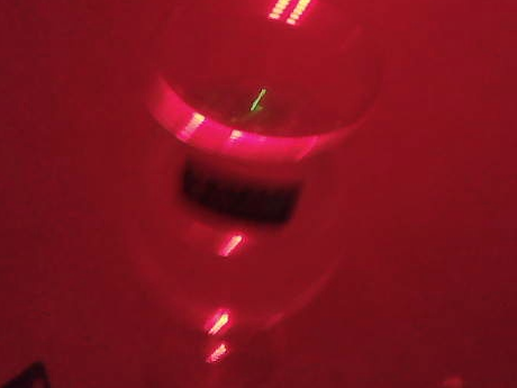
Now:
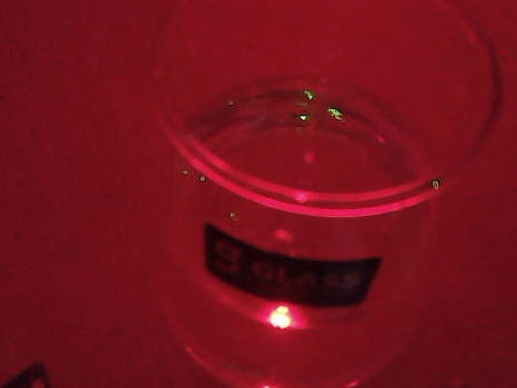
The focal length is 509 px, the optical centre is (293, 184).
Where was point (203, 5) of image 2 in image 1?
[167, 33]
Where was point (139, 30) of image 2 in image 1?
[106, 52]
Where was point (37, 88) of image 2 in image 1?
[6, 97]
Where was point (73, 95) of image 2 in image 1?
[40, 105]
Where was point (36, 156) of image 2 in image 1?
[2, 159]
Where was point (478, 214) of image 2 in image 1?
[401, 224]
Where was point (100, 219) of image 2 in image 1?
[62, 217]
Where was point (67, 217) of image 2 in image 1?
[31, 214]
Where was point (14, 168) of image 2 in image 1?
out of view
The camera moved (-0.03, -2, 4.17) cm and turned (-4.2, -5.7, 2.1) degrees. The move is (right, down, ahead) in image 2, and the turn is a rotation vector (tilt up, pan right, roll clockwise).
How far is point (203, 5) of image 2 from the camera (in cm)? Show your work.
Same point in image 1: (167, 33)
Lens distortion: small
Without the rotation = (167, 33) rotated by (4.2, 5.7, -2.1) degrees = (211, -1)
Shift in x = 211 − 203 = 8 px, too small to triangulate
Depth by eye ≈ 42.6 cm
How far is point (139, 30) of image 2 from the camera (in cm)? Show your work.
Same point in image 1: (106, 52)
Lens distortion: small
Without the rotation = (106, 52) rotated by (4.2, 5.7, -2.1) degrees = (153, 22)
Shift in x = 153 − 139 = 14 px
Pixels from centre = 153 − 293 = -140 px
Depth = (focal length × move right − pixels from centre × move ahead) / shift = (509 × (-0.03) − (-140) × 4.17) / 14 = (-15.27 − (-583.8)) / 14 = 568.53 / 14 = 40.6 cm
